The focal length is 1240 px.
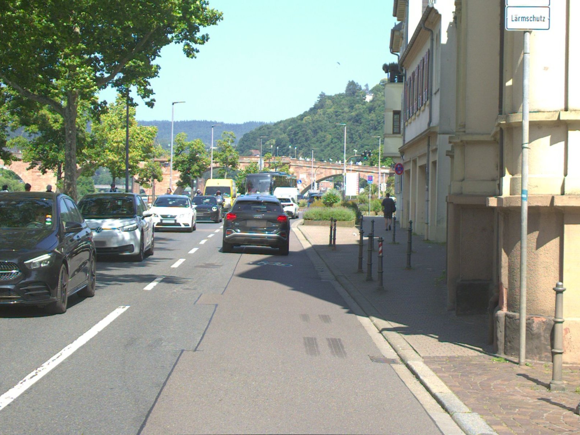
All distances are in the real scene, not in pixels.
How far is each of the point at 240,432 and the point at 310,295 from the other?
11.8 meters

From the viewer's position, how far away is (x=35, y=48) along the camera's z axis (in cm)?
3573

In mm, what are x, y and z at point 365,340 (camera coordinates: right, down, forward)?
(872, 1398, 14278)

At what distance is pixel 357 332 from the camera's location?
1490 cm

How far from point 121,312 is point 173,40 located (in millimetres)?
30992

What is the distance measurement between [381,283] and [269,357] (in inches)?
411

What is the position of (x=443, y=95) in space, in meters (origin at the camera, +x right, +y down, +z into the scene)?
(5.44, -4.31, 44.13)

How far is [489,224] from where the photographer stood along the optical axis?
16.3 m

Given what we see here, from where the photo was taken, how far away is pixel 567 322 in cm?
1035

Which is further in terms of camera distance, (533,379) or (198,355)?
(198,355)

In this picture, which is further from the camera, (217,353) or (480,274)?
(480,274)

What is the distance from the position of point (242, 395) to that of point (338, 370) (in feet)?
6.58

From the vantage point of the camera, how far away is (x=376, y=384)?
35.3ft

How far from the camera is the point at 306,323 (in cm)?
1556

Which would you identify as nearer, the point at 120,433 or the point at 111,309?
the point at 120,433

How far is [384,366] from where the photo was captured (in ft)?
39.9

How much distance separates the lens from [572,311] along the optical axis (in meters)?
10.4

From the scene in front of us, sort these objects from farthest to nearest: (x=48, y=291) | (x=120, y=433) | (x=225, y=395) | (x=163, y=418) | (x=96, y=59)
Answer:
(x=96, y=59) → (x=48, y=291) → (x=225, y=395) → (x=163, y=418) → (x=120, y=433)

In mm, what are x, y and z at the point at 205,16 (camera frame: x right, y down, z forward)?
(-2977, -7042, 43787)

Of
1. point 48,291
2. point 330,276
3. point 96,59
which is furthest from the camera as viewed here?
point 96,59

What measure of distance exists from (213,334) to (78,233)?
129 inches

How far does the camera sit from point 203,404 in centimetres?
917

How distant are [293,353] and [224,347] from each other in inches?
30.2
